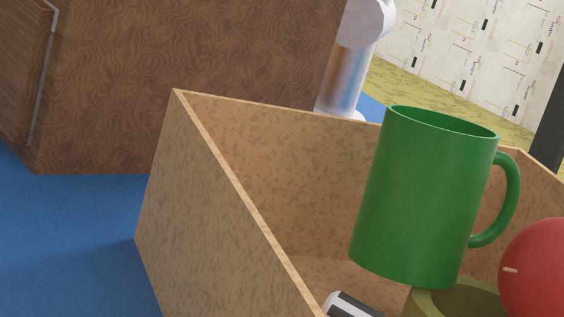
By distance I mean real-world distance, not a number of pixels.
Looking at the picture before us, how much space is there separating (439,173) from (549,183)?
0.531 ft

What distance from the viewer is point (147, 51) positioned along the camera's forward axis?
0.798 meters

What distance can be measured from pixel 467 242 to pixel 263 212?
16.2 centimetres

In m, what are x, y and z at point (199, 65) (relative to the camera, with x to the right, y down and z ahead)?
(-0.070, -0.079, 0.836)

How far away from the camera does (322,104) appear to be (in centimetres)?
105.8

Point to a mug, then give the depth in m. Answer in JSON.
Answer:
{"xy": [428, 197], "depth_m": 0.642}

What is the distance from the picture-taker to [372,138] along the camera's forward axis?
2.476 feet

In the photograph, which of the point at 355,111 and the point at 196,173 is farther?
the point at 355,111

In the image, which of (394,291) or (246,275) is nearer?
(246,275)

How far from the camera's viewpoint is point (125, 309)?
63.3 centimetres

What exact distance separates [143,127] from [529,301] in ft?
1.199

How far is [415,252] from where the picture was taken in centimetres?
65.0

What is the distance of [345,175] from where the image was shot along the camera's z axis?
0.760 metres

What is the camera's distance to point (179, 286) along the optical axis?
2.022 feet

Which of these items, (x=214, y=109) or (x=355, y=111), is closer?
(x=214, y=109)

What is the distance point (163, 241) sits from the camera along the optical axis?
0.660m

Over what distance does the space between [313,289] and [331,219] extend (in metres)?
0.067

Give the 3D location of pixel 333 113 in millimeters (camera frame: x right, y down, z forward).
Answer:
(56, -48, 1056)
